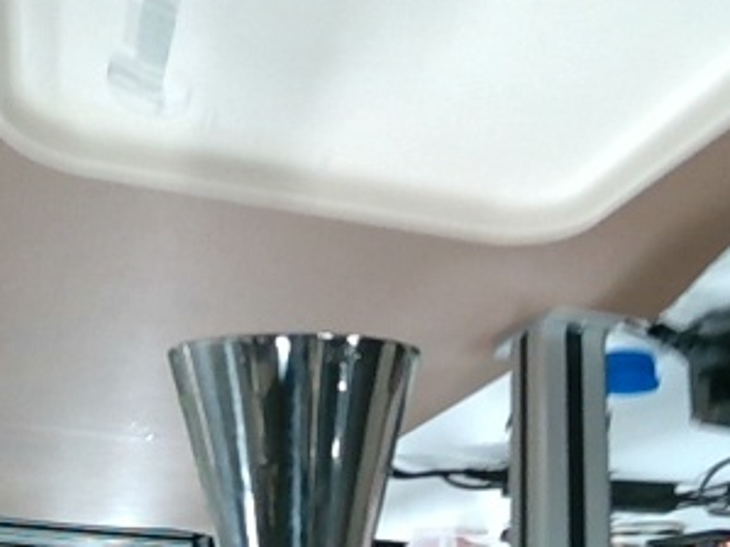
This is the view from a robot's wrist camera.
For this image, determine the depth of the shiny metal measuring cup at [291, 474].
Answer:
13.5 cm
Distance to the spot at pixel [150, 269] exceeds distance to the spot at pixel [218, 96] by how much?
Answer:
15.7 cm
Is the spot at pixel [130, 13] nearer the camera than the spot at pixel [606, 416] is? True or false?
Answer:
True
